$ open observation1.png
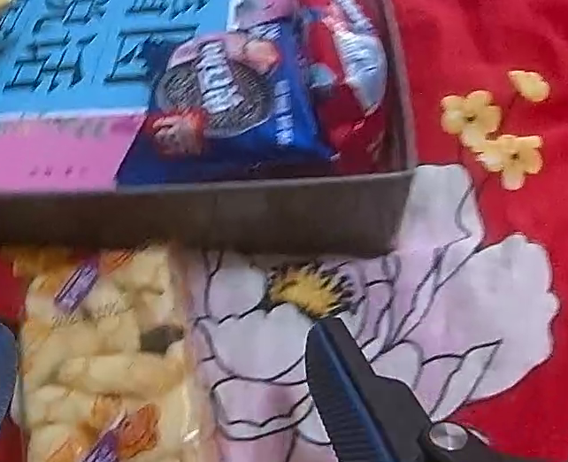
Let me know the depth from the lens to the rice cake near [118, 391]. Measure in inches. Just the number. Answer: 4.9
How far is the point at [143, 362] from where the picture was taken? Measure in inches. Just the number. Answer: 5.1
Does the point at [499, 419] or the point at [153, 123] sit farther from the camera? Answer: point at [153, 123]
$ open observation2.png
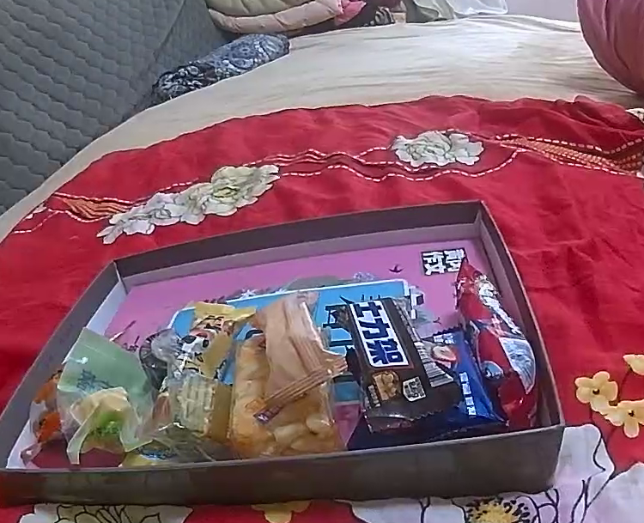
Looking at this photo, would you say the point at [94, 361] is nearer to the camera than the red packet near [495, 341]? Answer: No
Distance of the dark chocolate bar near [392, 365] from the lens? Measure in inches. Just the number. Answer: 8.5
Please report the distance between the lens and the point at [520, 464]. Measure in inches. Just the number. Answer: 7.4
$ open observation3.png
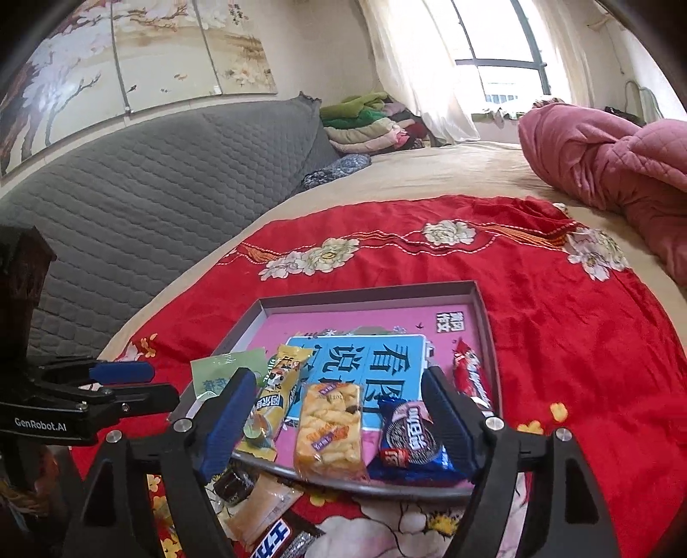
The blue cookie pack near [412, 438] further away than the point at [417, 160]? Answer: No
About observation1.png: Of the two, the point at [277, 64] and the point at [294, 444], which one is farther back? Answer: point at [277, 64]
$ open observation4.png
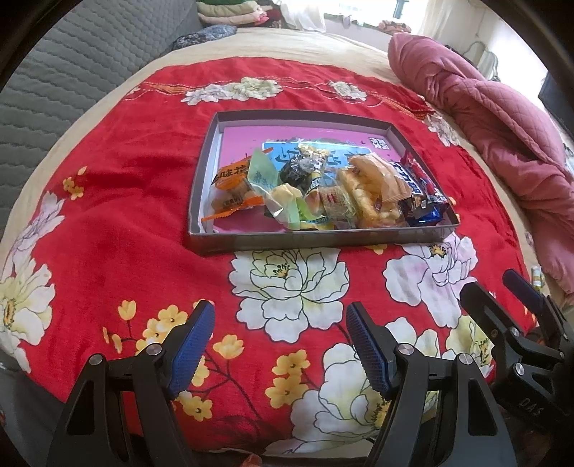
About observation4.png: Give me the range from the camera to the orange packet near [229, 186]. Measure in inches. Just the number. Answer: 7.6
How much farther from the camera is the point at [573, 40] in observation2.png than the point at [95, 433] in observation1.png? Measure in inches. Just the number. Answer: 40.7
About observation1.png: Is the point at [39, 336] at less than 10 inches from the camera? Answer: Yes
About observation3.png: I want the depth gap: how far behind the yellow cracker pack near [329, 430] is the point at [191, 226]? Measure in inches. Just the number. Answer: 22.6
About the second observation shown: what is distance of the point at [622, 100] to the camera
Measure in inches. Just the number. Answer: 27.9
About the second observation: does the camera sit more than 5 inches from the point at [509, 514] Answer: Yes
